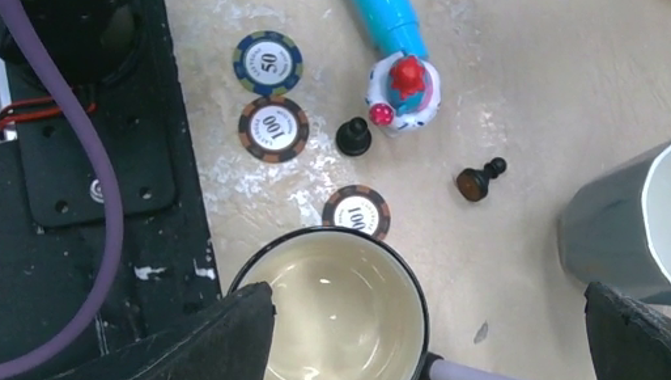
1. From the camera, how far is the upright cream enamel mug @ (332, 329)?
0.318 m
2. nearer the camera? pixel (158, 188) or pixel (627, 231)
pixel (627, 231)
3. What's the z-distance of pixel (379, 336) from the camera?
0.314 m
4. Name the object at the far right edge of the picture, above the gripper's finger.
It is a grey cup with a white inside.
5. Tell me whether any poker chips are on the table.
Yes, there are poker chips on the table.
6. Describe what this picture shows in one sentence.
A gripper's view of a worn, pale tabletop with poker chips, two black chess pawns, a bright blue object with a decorated end, a cream pot with a black rim, and a grey cup, beside some black equipment with a purple tube.
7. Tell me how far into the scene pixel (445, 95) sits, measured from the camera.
0.357 m
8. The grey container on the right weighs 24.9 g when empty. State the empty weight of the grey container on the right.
The grey container weighs 24.9 g when empty.
